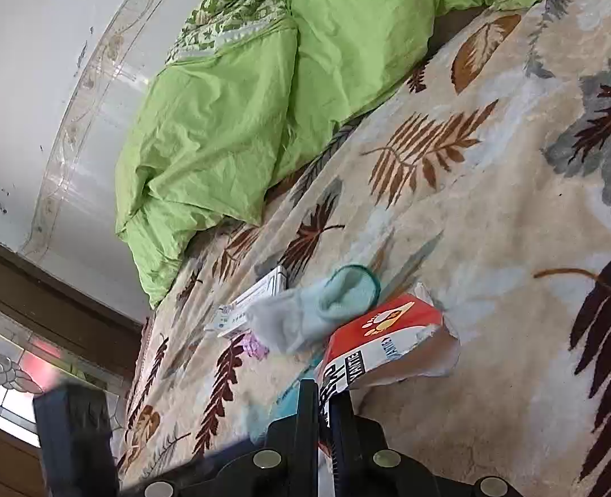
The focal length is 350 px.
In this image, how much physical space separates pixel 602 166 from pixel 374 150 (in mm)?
275

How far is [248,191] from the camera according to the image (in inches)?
21.48

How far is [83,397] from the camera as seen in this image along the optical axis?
0.578ft

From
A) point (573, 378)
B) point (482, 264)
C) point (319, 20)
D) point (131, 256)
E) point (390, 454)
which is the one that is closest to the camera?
point (390, 454)

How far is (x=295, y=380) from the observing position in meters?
0.279

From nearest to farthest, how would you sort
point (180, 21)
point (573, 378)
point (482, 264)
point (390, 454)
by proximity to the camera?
1. point (390, 454)
2. point (573, 378)
3. point (482, 264)
4. point (180, 21)

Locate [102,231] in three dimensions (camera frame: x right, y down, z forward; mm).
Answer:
(-696, -79, 1050)

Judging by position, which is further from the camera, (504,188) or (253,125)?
(253,125)

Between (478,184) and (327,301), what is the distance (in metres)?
0.144

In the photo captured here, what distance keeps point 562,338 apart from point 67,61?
1.146 metres

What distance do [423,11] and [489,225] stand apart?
0.389 m

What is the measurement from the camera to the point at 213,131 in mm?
532

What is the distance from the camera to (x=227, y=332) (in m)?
0.398

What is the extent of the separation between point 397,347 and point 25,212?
1.377 metres

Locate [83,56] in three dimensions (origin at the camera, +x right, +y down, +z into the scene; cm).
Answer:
(-60.7, -55.6, 71.1)

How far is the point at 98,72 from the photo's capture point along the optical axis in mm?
745

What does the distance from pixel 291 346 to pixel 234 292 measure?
0.249 m

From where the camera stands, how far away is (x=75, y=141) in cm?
85.6

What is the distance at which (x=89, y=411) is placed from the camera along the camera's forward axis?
177mm

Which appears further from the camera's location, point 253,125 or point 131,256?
point 131,256

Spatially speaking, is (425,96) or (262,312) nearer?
(262,312)

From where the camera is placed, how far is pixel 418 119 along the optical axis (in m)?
0.360

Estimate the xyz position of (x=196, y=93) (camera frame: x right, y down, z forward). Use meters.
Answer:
(-0.189, -0.275, 0.546)
